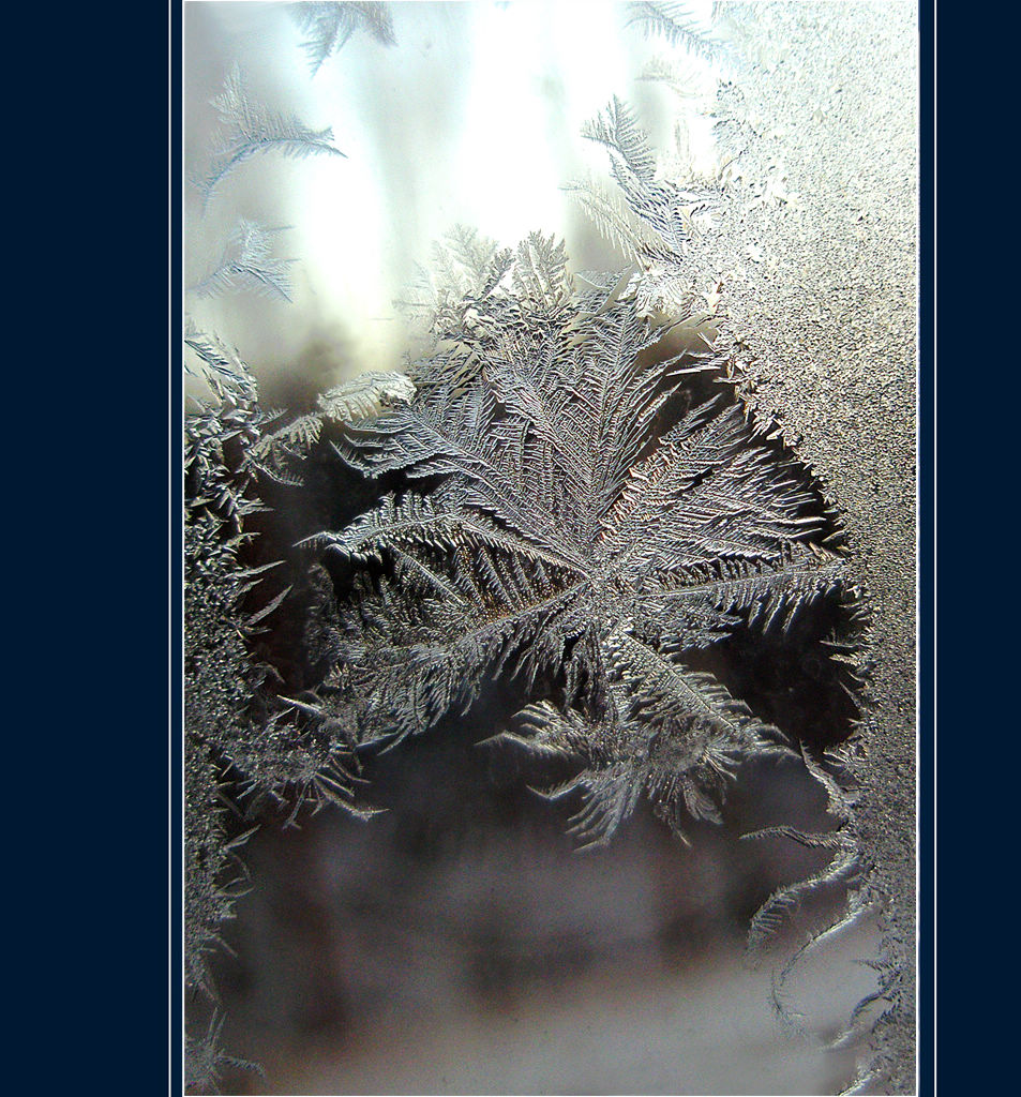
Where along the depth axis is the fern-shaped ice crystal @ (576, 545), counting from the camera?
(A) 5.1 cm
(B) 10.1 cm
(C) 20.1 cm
B

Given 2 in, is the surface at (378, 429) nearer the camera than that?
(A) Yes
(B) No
B

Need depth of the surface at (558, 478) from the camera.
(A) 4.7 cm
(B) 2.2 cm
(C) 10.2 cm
C

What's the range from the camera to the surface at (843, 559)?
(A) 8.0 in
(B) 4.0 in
B

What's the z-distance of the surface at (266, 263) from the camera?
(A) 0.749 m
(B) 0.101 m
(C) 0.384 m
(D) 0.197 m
B

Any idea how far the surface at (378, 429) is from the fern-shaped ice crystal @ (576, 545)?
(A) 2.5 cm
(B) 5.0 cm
A

